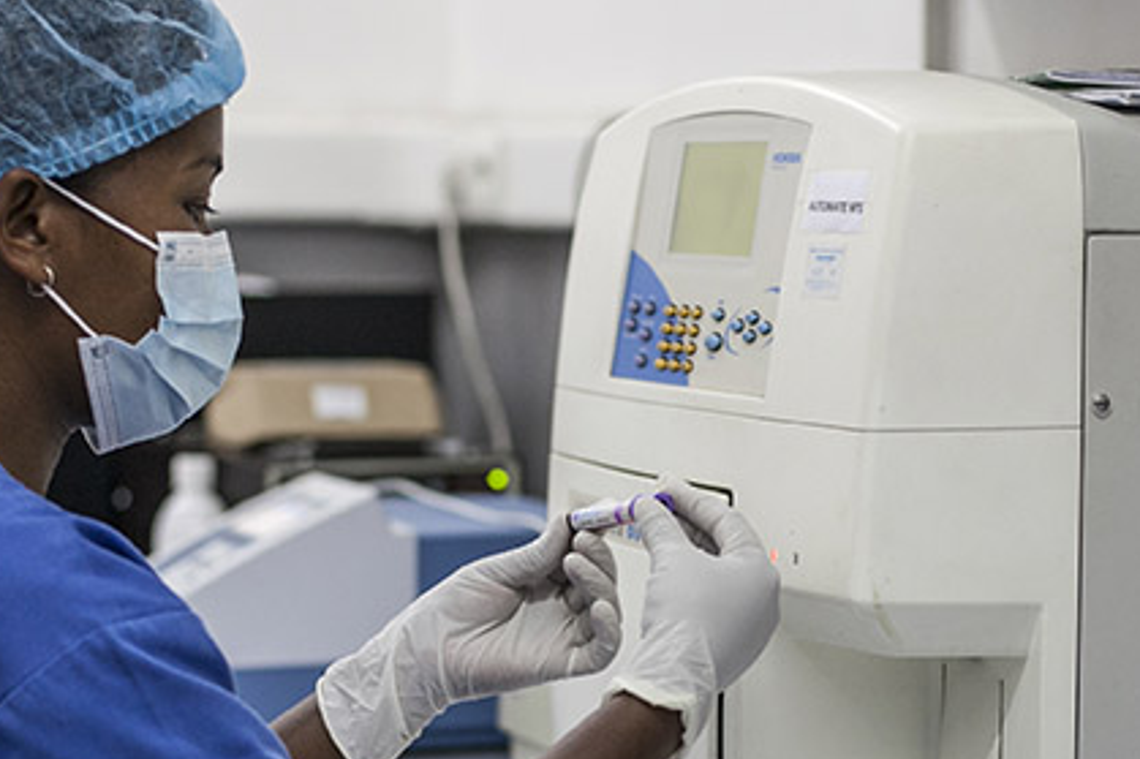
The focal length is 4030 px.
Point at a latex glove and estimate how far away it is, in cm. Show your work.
Pixel: (474, 643)
Edges: (327, 727), (613, 564)
Apparent size = √((613 − 327)² + (727 − 564)²) = 329 px
Physical size ≈ 18.4 cm
Distance from the camera = focal length × physical size / apparent size = 4030 × 18.4 / 329 = 225.4 cm
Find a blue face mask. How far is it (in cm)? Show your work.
Pixel: (167, 346)
Edges: (107, 452), (208, 235)
Apparent size = √((208 − 107)² + (452 − 235)²) = 239 px
Physical size ≈ 12.0 cm
Distance from the camera = focal length × physical size / apparent size = 4030 × 12.0 / 239 = 202.3 cm
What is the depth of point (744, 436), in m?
2.186
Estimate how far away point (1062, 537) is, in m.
2.114
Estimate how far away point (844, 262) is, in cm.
211.1
